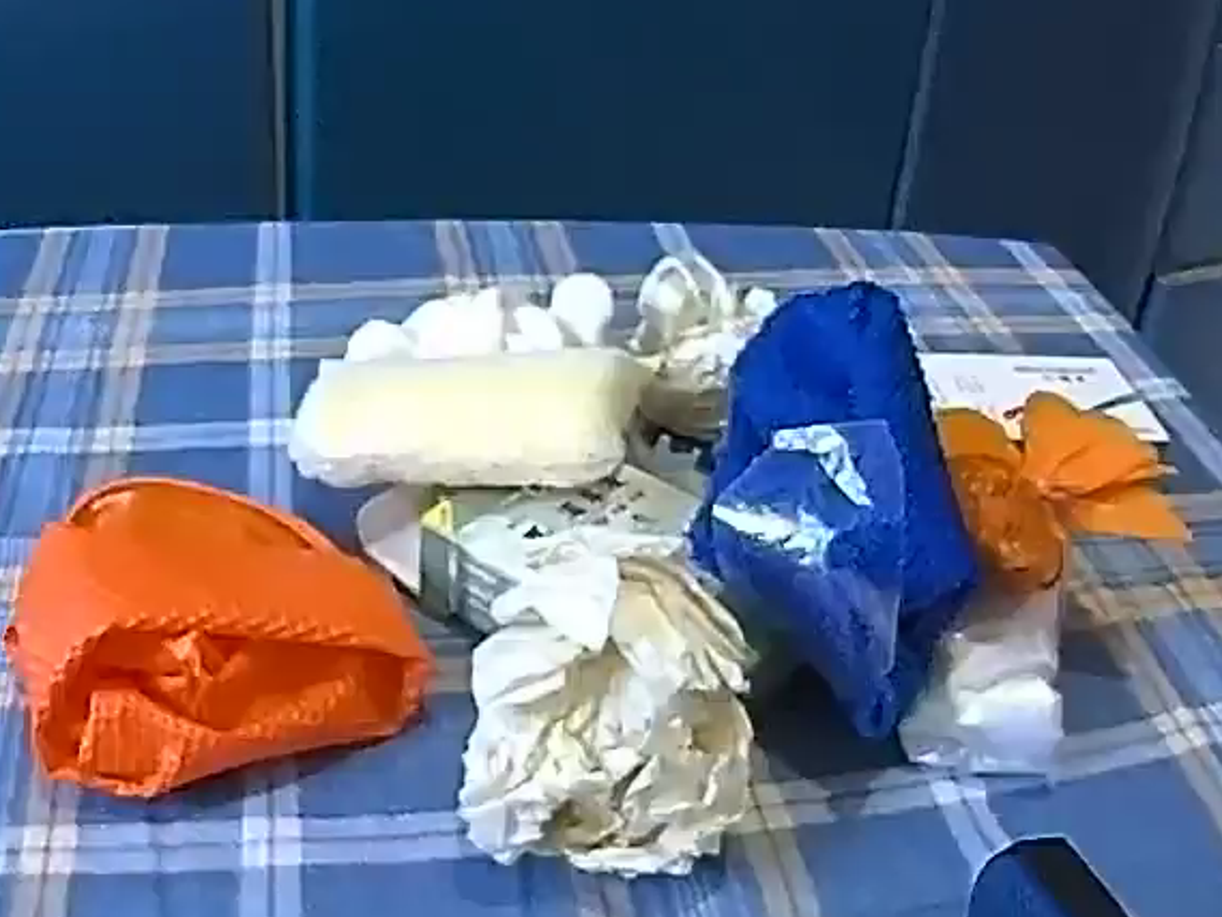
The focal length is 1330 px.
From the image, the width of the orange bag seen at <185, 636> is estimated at 8.5 centimeters.
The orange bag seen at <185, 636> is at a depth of 26.4 centimeters.
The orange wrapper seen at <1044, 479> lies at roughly 28.8 centimeters from the camera.
